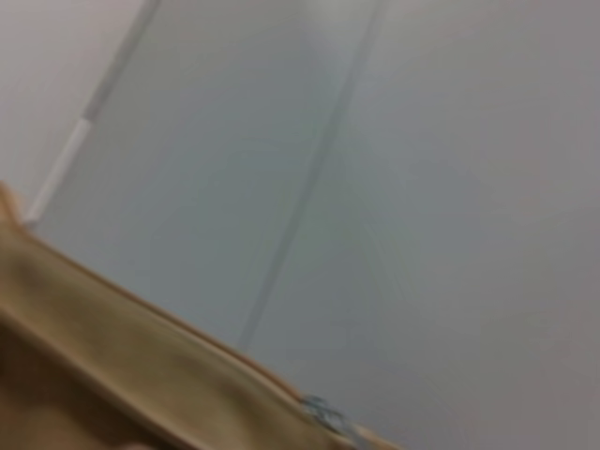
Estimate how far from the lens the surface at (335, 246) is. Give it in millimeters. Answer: 568 mm
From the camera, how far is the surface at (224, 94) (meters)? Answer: 0.689 m
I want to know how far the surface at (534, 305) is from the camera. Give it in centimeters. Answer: 49.2 cm
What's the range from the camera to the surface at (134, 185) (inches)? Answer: 27.3 in
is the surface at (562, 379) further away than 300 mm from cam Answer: yes
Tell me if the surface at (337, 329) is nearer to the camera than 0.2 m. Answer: no
